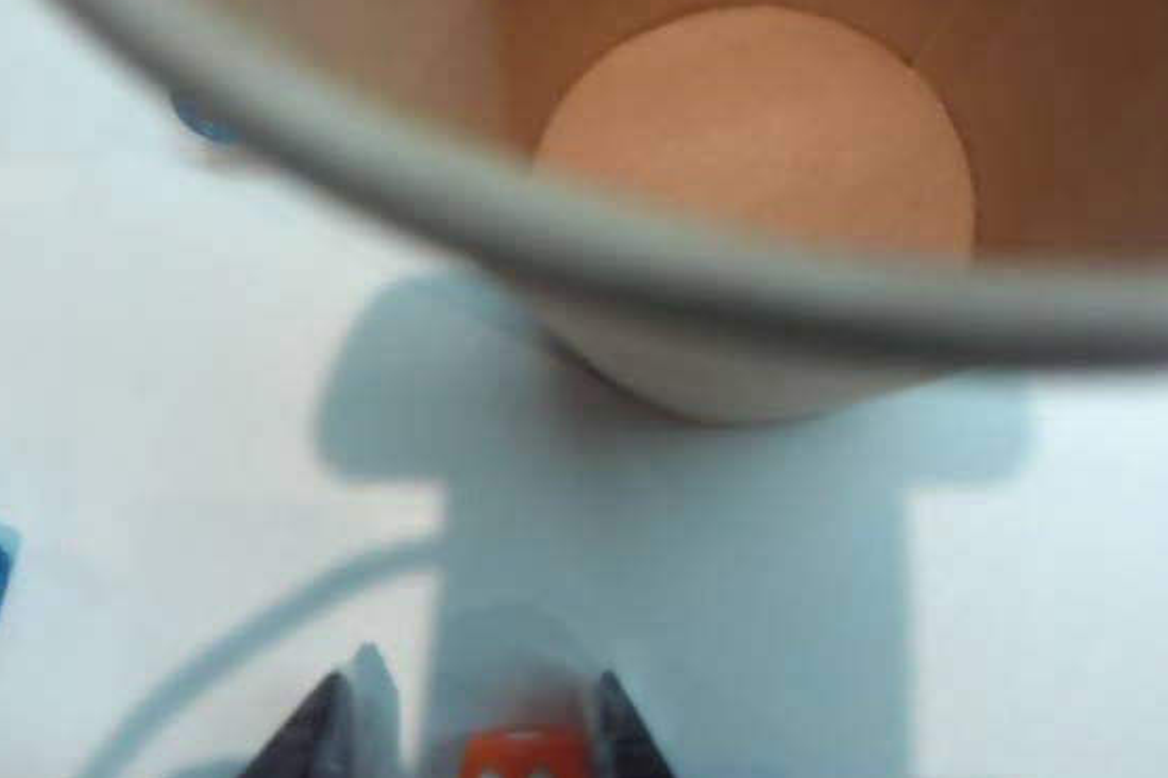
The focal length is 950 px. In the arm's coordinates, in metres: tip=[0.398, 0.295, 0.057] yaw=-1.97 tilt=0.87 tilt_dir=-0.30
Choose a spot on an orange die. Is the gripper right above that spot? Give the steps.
Orange die: at (522, 766)
Going straight down, the gripper lands at: (494, 665)
Offset right in the picture ≈ 0.006 m
Offset up in the picture ≈ -0.008 m
Picture right, in the arm's axes = (cos(yaw), sin(yaw)) = (cos(-1.97), sin(-1.97)) = (-0.389, -0.921)
Picture up, in the arm's axes = (-sin(yaw), cos(yaw)) = (0.921, -0.389)
Move = offset right × picture right + offset up × picture up = 0.006 × (-0.389, -0.921) + (-0.008) × (0.921, -0.389) = (-0.010, -0.002) m
Goal = tip + move = (0.398, 0.295) + (-0.010, -0.002) = (0.388, 0.293) m
Distance to move = √((-0.010)² + (-0.002)²) = 0.010 m
Lined up (within 0.02 m)? 0.010 < 0.02, so yes
